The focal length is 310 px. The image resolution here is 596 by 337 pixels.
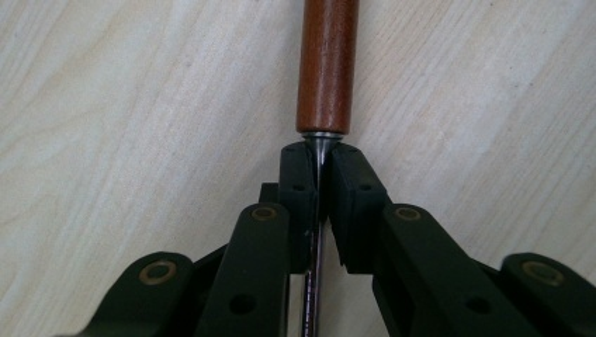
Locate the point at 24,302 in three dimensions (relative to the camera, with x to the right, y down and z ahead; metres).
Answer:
(-0.107, 0.053, 0.119)

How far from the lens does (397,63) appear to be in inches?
4.31

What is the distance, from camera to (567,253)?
0.360ft

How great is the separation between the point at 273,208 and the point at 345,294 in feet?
0.188

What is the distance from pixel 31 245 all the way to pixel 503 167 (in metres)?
0.181

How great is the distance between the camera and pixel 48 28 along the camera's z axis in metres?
0.115

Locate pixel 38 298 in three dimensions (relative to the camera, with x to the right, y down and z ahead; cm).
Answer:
(-10.2, 5.1, 11.9)

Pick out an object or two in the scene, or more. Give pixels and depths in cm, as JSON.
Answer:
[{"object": "handle", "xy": [326, 66], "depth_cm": 8.6}]

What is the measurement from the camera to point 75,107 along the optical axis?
11.6 cm

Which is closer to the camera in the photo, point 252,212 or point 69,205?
point 252,212

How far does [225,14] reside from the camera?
11.2 cm

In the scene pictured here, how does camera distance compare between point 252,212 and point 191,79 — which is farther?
point 191,79

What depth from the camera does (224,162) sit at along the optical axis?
11.4cm

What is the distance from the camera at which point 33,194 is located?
0.118 metres

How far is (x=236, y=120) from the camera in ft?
0.372

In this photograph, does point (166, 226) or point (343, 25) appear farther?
point (166, 226)

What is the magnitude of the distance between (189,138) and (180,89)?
0.061 ft
